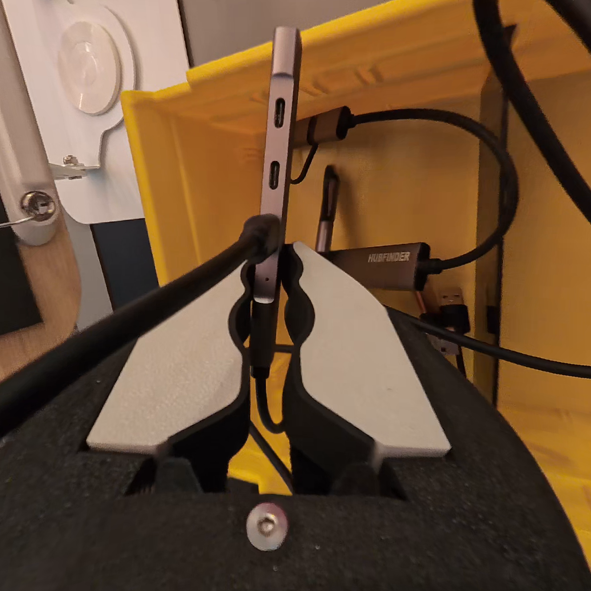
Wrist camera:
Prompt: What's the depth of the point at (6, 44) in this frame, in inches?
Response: approx. 4.4 in

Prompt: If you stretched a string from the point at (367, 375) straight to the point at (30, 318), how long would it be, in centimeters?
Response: approx. 14.5 cm

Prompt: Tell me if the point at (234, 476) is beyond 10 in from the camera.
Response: no

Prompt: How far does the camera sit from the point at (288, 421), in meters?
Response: approx. 0.080 m

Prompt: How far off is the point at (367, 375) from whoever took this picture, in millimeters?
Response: approx. 80 mm

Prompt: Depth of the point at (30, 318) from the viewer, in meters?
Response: approx. 0.146 m

